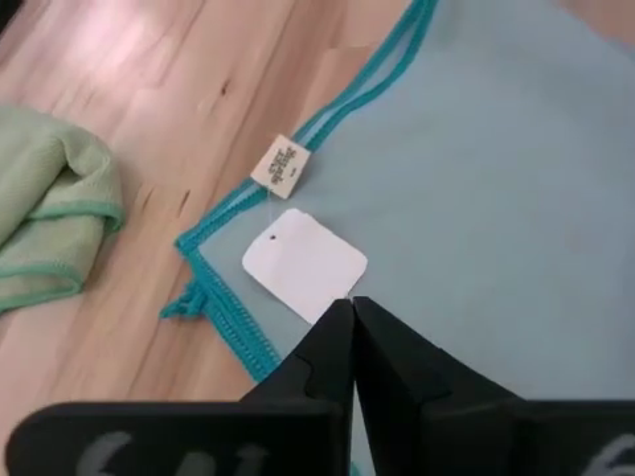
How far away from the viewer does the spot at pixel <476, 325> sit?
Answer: 6 in
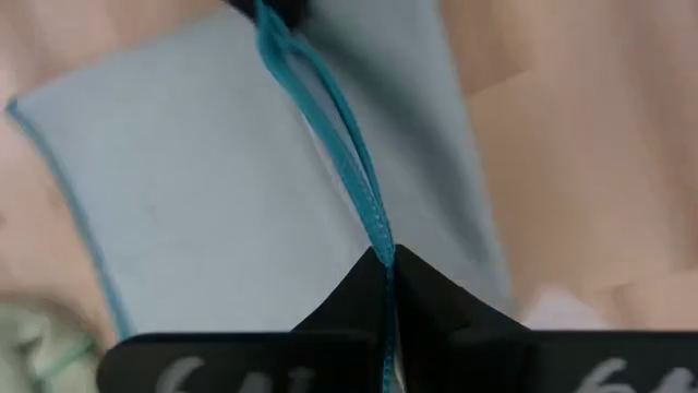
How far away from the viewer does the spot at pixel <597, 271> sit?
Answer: 6 in
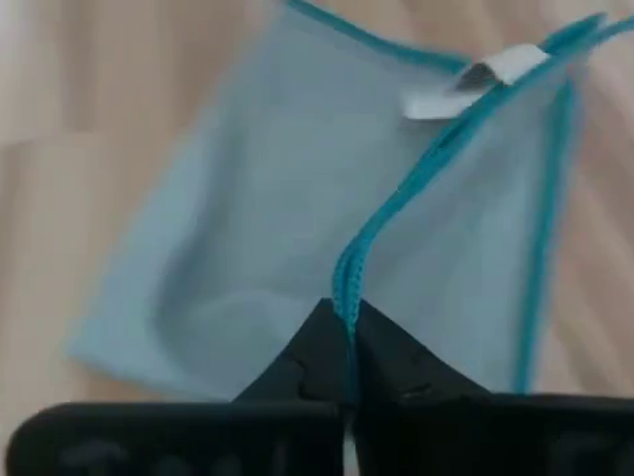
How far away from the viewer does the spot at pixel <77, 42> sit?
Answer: 9 in
